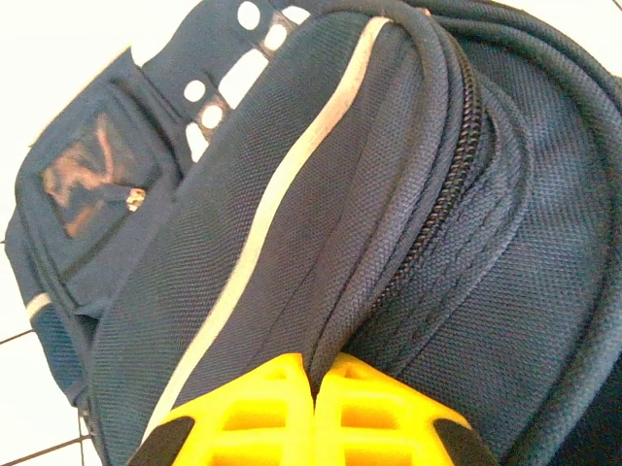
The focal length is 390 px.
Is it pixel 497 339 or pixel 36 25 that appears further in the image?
pixel 36 25

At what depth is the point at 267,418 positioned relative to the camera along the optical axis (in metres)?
0.07

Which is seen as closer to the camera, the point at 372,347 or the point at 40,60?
the point at 372,347

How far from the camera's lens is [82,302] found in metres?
0.26

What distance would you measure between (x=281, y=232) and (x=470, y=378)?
66 mm

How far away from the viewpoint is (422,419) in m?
0.06

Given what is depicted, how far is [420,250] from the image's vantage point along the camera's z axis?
3.43 inches

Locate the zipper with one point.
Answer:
(436,208)

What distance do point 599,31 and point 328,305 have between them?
33.9 cm

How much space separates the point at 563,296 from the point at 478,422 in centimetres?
3.4

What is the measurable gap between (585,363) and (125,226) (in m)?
0.27

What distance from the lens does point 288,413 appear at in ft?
0.22

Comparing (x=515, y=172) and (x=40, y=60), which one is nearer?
(x=515, y=172)

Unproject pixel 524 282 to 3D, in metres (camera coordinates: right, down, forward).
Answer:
(0.050, 0.011, 0.089)

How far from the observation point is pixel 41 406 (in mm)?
313

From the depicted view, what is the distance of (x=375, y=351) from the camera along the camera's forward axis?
90 mm

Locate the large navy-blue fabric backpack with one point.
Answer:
[293,194]

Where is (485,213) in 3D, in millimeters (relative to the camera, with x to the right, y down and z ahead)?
(41, -5, 89)

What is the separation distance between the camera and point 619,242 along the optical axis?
86mm
